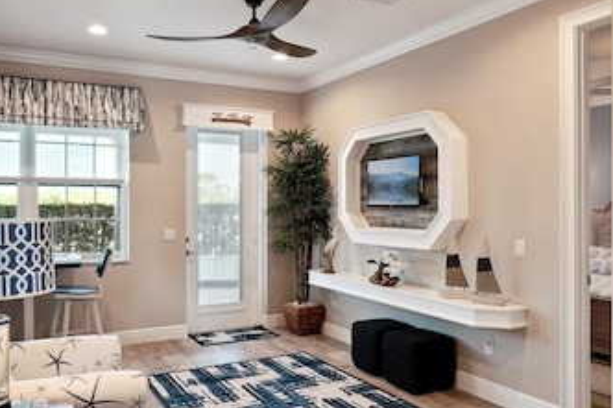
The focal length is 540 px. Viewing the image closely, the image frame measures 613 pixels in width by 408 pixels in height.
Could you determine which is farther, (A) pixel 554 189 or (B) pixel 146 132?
(B) pixel 146 132

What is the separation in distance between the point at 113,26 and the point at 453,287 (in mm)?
3220

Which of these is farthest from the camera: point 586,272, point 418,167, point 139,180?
point 139,180

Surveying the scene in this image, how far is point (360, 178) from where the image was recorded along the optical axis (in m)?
5.09

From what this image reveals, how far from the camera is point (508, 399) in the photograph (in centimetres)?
364

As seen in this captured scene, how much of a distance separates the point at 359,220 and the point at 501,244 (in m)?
1.52

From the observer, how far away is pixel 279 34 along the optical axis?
14.5 ft

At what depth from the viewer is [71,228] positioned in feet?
16.3

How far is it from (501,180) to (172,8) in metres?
2.57

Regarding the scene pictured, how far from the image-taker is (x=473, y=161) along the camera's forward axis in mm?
3962

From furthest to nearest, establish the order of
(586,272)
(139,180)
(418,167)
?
(139,180), (418,167), (586,272)

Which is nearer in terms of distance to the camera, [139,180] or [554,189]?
[554,189]

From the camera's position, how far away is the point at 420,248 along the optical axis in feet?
13.8

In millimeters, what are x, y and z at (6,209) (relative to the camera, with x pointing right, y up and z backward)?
(-2674, -45, -4712)

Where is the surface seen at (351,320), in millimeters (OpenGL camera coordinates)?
(426, -1118, -5270)

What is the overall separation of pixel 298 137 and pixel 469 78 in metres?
2.13

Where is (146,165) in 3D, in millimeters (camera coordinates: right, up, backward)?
(-1574, 385, -5245)

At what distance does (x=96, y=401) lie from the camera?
7.53 ft

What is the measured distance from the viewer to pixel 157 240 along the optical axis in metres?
5.31

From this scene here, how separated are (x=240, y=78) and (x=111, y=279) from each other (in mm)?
2425

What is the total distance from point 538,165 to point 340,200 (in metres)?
2.03

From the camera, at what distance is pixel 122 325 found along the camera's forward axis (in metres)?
5.13
